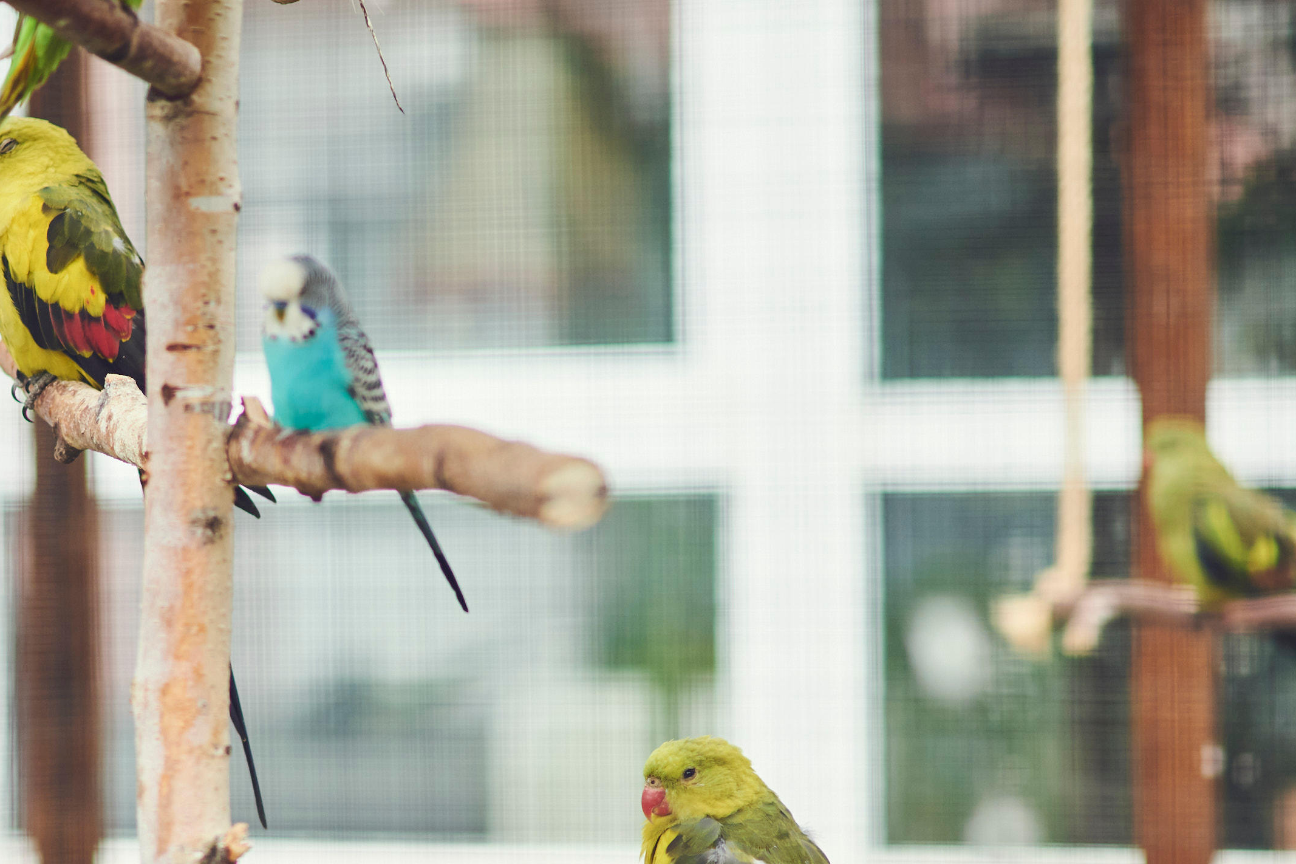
Question: Tell me the actual length of the blue budgerigar.
Answer: It's about 170 mm long.

Question: Give your best guess for how wide the blue budgerigar is.
Answer: 47 mm, roughly.

Question: Distance of the perched parrot located at 65,288 from the lens?
Answer: 935 mm, roughly.

